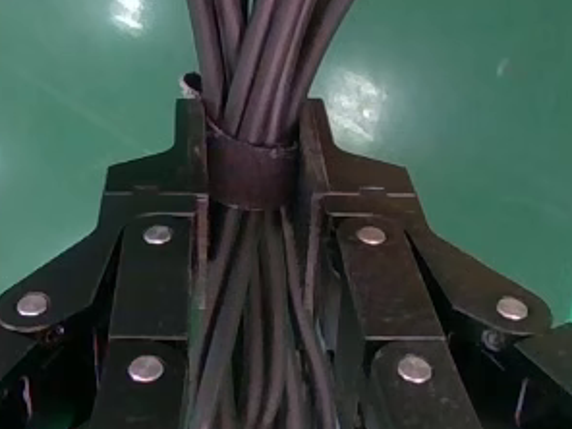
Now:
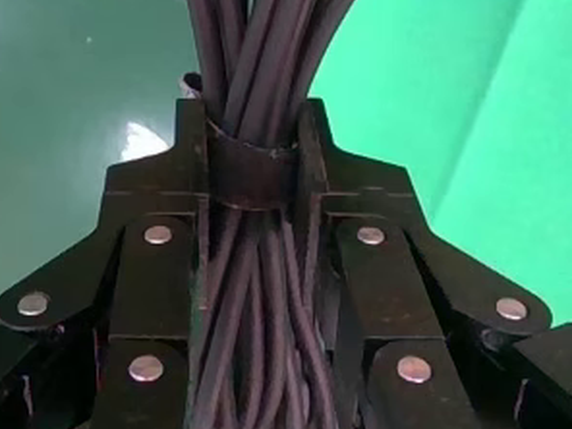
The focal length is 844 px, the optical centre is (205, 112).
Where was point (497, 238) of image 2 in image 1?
out of view
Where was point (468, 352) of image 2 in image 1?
on the gripper
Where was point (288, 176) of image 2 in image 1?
on the gripper
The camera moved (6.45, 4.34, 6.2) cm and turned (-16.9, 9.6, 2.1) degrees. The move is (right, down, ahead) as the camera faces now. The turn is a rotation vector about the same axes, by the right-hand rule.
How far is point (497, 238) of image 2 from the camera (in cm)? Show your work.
In image 1: out of view, so can't triangulate
Estimated depth ≈ 39.5 cm
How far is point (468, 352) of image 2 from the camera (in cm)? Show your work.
In image 1: it moves with the camera, so can't triangulate
Estimated depth ≈ 10.8 cm
